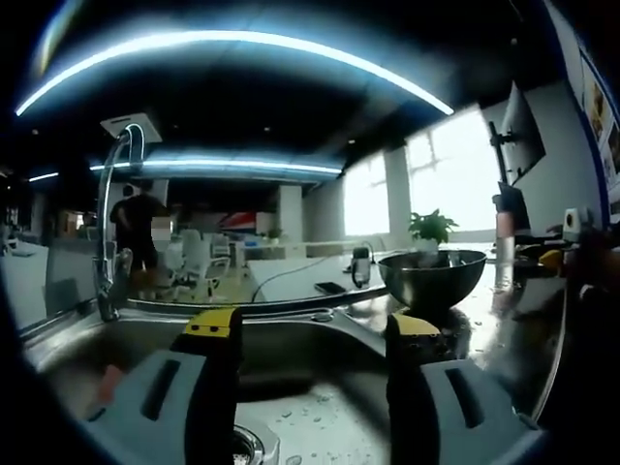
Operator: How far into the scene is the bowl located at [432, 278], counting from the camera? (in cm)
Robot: Approximately 23.3 centimeters.
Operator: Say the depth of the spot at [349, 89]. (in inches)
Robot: Approximately 93.9 inches.
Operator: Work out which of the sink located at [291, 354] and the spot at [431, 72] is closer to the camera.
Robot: I'd say the sink located at [291, 354].
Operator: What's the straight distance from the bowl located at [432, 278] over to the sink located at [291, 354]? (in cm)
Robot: Around 24.9 centimeters, point to point.
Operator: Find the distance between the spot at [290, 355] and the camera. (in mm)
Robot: Maybe 288 millimeters.
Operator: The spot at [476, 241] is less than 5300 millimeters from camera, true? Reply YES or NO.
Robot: YES
